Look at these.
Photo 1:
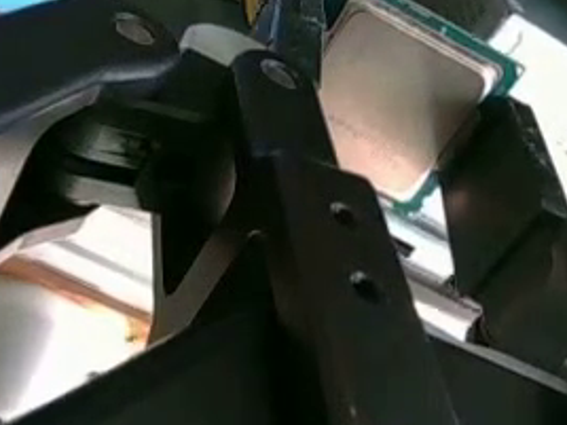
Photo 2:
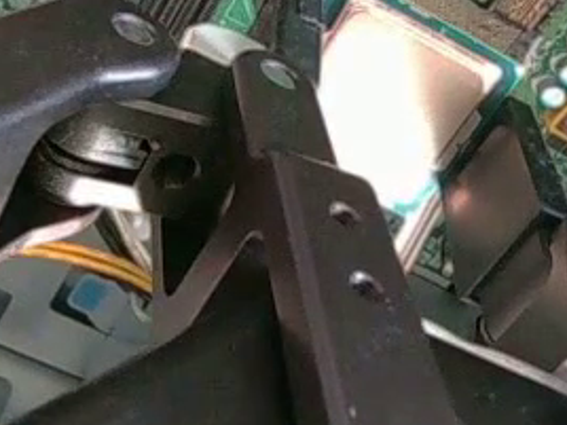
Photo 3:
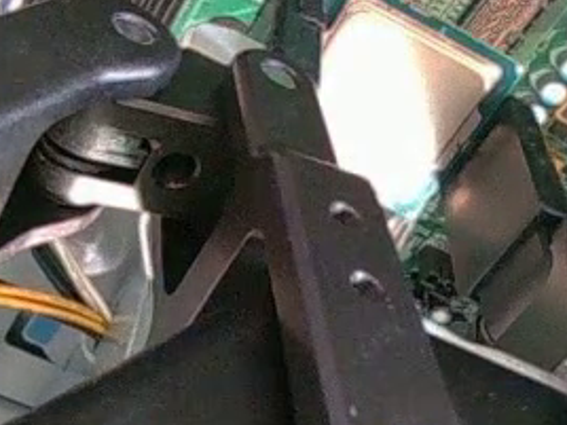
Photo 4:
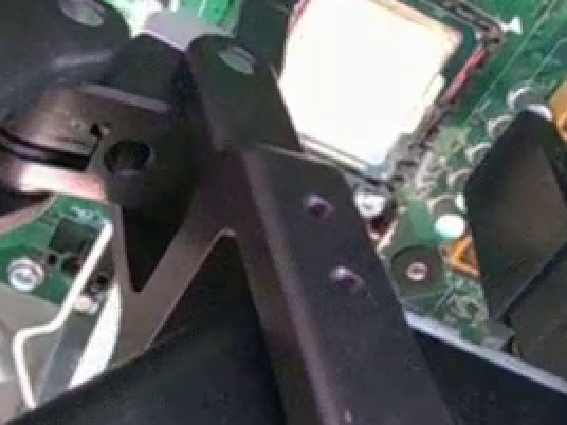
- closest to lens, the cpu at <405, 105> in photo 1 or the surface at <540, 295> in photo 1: The surface at <540, 295> in photo 1
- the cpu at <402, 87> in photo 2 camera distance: 149 millimetres
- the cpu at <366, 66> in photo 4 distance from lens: 153 millimetres
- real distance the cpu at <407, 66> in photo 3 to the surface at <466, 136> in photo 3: 19 millimetres
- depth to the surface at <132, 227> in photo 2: 236 millimetres
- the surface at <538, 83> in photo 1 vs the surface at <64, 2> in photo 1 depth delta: 153 millimetres
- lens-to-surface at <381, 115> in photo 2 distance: 153 millimetres
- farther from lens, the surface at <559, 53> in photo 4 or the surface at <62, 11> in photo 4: The surface at <559, 53> in photo 4
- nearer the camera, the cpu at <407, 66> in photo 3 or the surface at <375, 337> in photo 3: The surface at <375, 337> in photo 3
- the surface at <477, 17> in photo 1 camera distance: 268 millimetres
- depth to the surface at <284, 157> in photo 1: 95 millimetres
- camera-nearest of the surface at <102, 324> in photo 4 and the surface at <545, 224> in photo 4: The surface at <545, 224> in photo 4
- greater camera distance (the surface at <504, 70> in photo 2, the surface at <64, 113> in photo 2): The surface at <504, 70> in photo 2
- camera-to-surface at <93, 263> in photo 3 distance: 242 millimetres
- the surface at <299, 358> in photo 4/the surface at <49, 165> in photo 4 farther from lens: The surface at <49, 165> in photo 4
